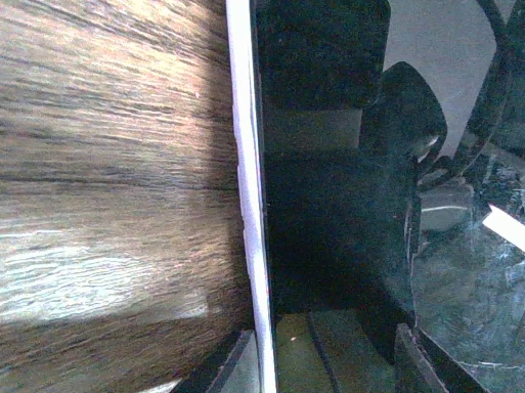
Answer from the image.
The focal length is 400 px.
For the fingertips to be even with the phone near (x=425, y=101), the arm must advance 21 millimeters.
